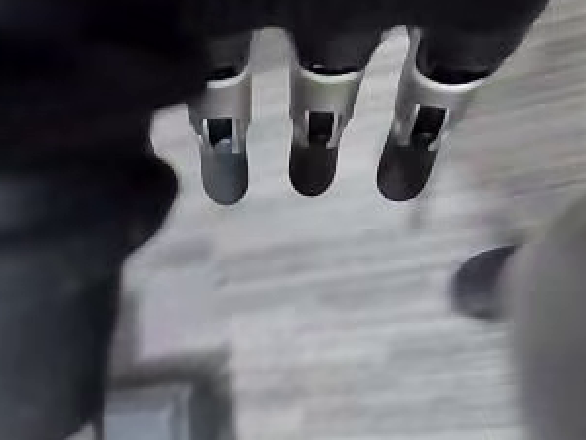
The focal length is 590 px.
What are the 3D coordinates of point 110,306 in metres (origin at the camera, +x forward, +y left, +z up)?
(0.091, 0.029, -0.013)

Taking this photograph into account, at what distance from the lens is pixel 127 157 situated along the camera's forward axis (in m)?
0.075

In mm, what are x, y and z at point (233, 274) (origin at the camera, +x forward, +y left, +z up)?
(635, 65, -59)

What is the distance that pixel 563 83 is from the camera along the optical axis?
1.914 feet

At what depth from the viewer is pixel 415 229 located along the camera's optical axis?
0.597m

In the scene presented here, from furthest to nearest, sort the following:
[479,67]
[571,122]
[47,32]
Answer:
[571,122]
[479,67]
[47,32]

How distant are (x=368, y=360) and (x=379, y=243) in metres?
0.117

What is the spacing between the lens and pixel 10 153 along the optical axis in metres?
0.061

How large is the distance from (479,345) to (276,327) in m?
0.196

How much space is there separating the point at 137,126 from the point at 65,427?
48 mm

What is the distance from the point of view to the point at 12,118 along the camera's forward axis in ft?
0.197

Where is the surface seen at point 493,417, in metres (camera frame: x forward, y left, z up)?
(0.560, -0.185, -0.184)

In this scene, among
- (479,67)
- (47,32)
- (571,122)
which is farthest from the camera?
(571,122)

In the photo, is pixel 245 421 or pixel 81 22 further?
pixel 245 421

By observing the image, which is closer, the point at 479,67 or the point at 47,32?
the point at 47,32

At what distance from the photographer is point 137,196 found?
77 millimetres

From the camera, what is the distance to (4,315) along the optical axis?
70 mm

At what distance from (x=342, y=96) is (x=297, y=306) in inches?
19.55

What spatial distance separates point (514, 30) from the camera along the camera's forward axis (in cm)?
9.2

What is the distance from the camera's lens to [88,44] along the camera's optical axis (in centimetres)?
6.3

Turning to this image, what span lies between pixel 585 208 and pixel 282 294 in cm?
46.8

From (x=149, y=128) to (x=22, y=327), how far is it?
0.032 m

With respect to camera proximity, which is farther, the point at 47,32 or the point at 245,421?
the point at 245,421
